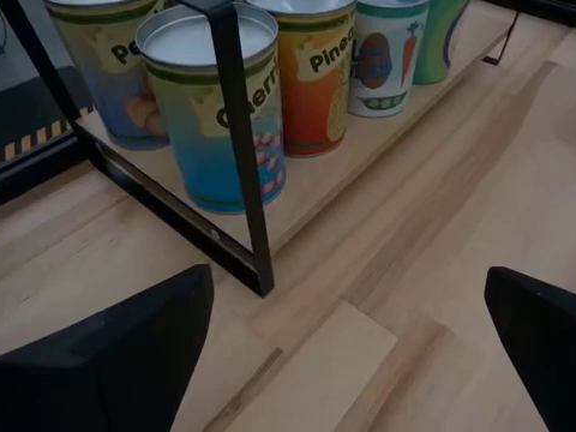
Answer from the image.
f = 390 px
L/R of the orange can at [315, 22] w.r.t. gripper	left
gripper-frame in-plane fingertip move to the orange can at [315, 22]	1.4 cm to the left / 8.3 cm up
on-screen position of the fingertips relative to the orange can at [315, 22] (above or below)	below
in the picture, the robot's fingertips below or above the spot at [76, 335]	above
